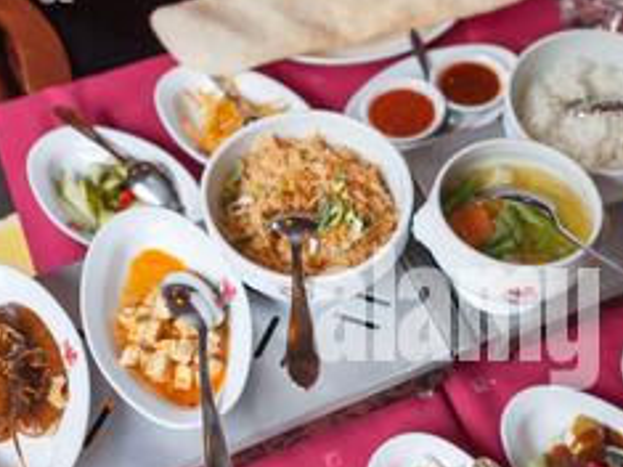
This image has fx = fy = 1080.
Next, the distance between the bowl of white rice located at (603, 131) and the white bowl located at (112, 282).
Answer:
43.3 centimetres
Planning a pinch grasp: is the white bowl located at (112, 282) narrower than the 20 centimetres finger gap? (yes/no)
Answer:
yes
